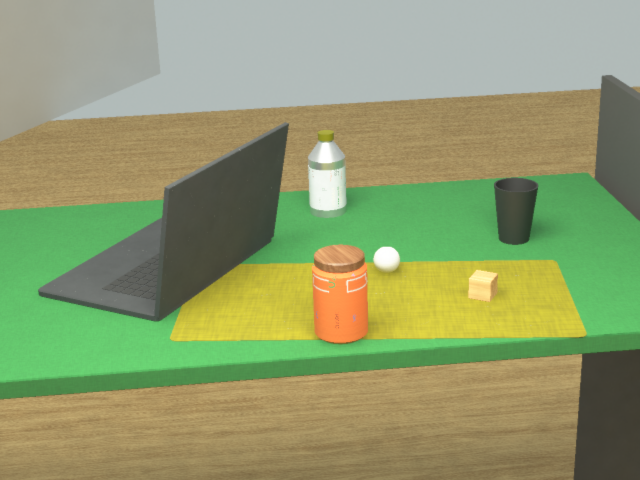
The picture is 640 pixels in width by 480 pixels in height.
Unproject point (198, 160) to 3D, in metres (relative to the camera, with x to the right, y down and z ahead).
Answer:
(-0.610, -0.399, 5.243)

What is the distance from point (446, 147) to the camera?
5.30 m

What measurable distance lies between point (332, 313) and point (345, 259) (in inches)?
3.11

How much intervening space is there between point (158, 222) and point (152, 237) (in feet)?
0.24

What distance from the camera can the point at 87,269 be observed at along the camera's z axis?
1736 millimetres

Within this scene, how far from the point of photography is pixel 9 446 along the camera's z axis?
2.90 metres

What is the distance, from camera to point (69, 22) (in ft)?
19.97

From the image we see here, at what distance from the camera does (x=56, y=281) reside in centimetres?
169.5

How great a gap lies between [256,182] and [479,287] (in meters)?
0.40

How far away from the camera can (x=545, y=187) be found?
2.07 meters

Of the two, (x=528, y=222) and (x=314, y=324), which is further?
(x=528, y=222)

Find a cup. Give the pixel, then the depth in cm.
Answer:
(515, 209), 177.1 cm

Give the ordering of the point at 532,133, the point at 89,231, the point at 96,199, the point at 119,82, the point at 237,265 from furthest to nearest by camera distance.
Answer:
the point at 119,82 → the point at 532,133 → the point at 96,199 → the point at 89,231 → the point at 237,265

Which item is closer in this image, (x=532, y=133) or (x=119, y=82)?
(x=532, y=133)

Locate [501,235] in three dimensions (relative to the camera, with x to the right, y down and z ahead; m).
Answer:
(0.314, -0.008, 1.810)

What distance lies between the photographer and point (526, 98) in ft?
20.13

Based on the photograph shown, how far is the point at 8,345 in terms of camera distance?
1519 mm

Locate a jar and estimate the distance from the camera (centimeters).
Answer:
[340, 294], 145.1 centimeters

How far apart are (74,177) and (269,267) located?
3.51m
